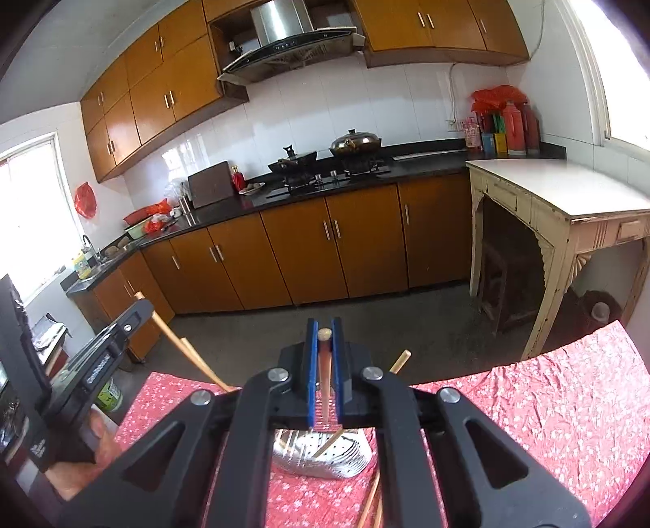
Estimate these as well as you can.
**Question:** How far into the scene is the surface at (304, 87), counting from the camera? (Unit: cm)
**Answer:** It's about 140.1cm away.

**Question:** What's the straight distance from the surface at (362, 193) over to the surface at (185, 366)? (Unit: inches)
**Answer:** 58.1in

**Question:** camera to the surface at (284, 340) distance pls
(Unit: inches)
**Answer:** 55.4in from the camera.

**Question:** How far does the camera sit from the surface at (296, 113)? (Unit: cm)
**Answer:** It's roughly 150.3cm from the lens.

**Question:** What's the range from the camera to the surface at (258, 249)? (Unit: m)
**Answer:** It's 1.437m away.

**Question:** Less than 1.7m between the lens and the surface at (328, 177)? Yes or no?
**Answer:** Yes.

